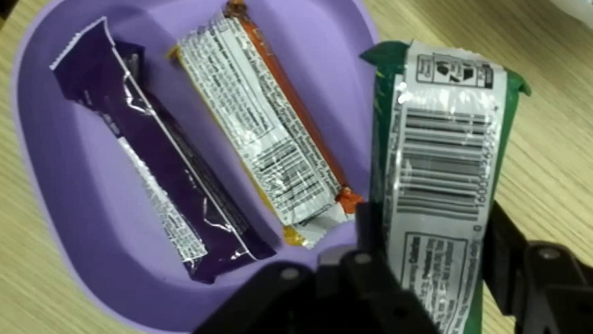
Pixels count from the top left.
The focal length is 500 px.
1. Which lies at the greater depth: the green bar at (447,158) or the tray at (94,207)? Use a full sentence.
Of the green bar at (447,158) and the tray at (94,207), the one with the larger depth is the tray.
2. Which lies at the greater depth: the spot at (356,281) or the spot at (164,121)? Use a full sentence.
Of the spot at (356,281) and the spot at (164,121), the one with the larger depth is the spot at (164,121).
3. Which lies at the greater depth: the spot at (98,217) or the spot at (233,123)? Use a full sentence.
Of the spot at (98,217) and the spot at (233,123), the one with the larger depth is the spot at (98,217).
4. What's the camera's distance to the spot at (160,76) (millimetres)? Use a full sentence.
From the lens, the spot at (160,76) is about 268 millimetres away.
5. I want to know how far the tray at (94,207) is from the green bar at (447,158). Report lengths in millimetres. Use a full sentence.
A straight line from the tray at (94,207) to the green bar at (447,158) would be 210 millimetres long.
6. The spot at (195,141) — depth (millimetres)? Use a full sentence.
In camera coordinates, the spot at (195,141) has a depth of 272 millimetres.
